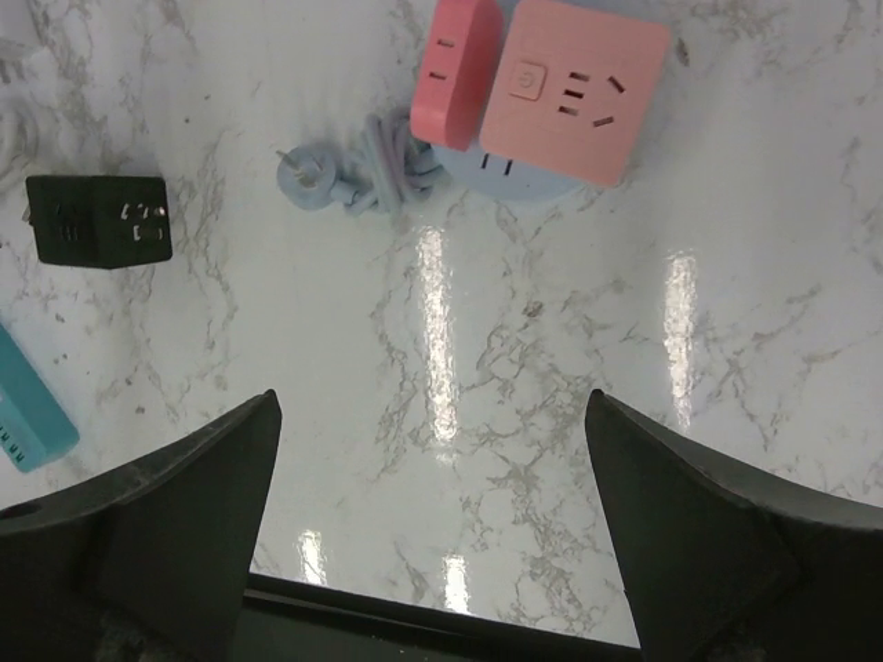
In reality, the black cube socket is two inches wide.
From the lens, the teal power strip is about eighteen inches away.
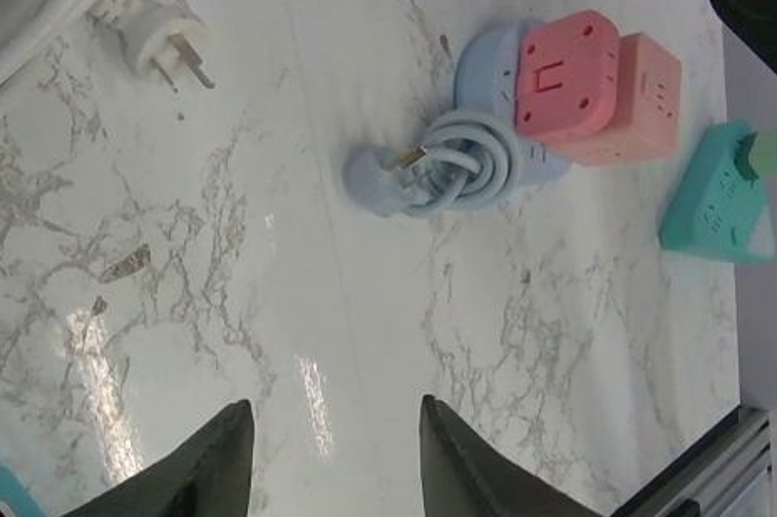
In reality, the pink cube-shaped power socket at (568,79) is two inches wide.
From the lens, the pink cube-shaped power socket at (568,79) is about fourteen inches away.
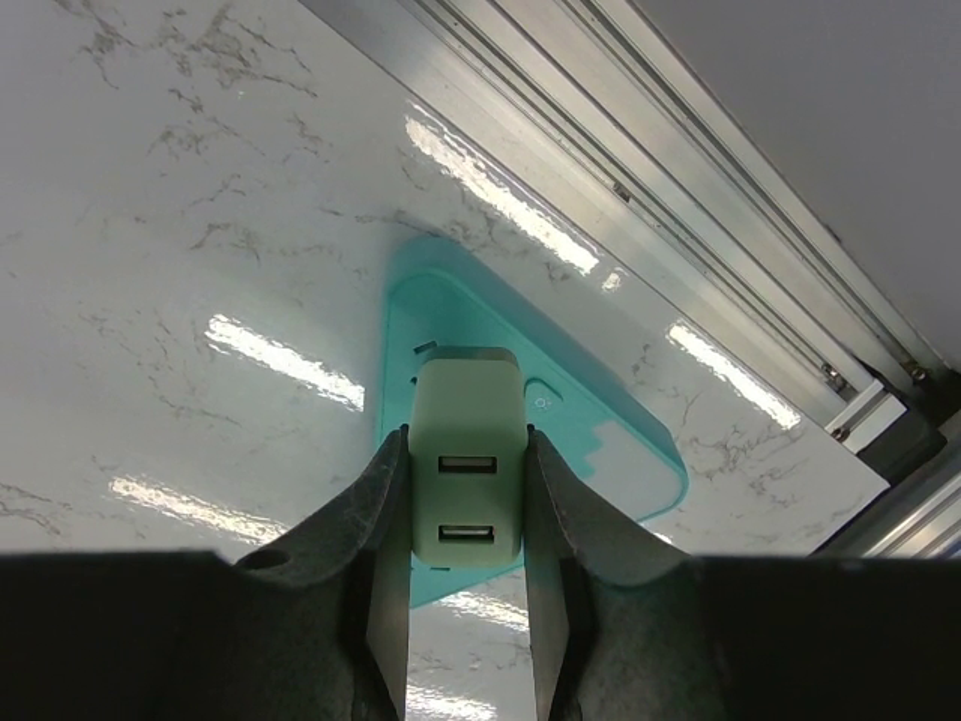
In reality, the pale green USB plug adapter is one inch wide.
From the lens, the pale green USB plug adapter is about five inches away.
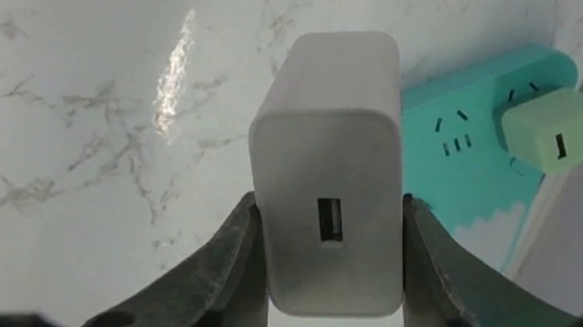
From the lens, the teal power strip is about twelve inches away.
